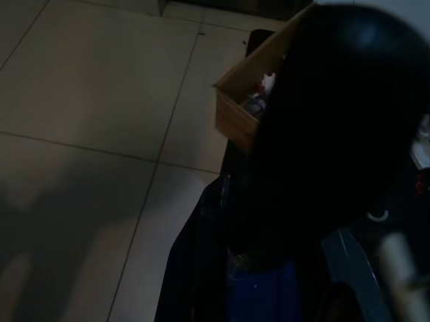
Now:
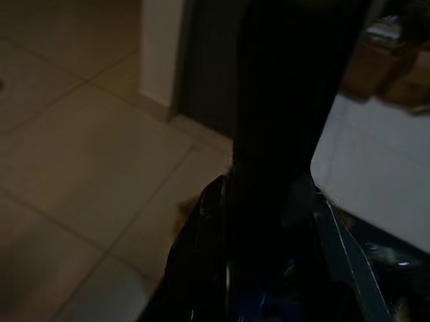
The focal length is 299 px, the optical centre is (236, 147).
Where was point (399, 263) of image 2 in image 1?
out of view
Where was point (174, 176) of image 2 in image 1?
[192, 69]
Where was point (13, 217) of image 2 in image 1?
[47, 159]
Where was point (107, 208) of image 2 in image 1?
[138, 121]
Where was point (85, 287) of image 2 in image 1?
[151, 201]
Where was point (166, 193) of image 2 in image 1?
[192, 88]
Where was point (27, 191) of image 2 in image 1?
[48, 130]
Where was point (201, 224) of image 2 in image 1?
on the gripper
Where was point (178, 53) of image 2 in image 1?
out of view
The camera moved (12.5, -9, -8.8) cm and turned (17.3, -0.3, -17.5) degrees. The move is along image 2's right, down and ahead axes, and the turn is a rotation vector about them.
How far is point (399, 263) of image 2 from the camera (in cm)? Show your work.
Match in image 1: out of view, so can't triangulate
Depth by eye ≈ 98.4 cm
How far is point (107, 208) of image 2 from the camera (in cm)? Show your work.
Match in image 1: (138, 121)
Lens distortion: small
Corrected for the turn = (138, 121) rotated by (-17.3, 0.3, 17.5) degrees = (138, 182)
Parallax in x = 138 - 107 = 31 px
Pixels from centre = 138 - 236 = -98 px
Depth = (focal length * move right - pixels from centre * move ahead) / parallax = (299 * 12.5 - (-98) * (-8.8)) / 31 = (3737.5 - 862.4) / 31 = 2875.1 / 31 = 92.7 cm
